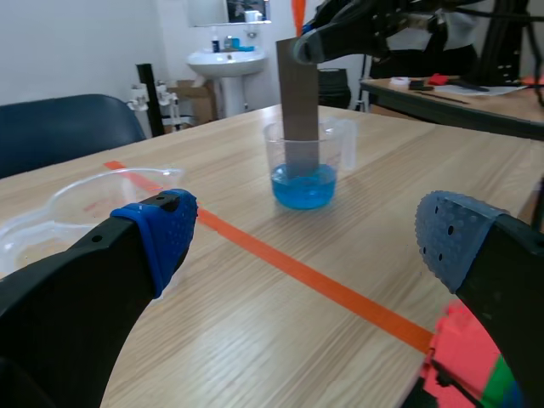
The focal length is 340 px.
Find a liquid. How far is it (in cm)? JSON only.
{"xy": [299, 193], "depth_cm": 37.2}
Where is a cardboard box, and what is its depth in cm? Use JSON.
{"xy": [201, 95], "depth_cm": 251.3}
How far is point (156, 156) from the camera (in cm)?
56.5
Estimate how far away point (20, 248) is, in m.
0.212
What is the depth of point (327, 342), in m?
0.228
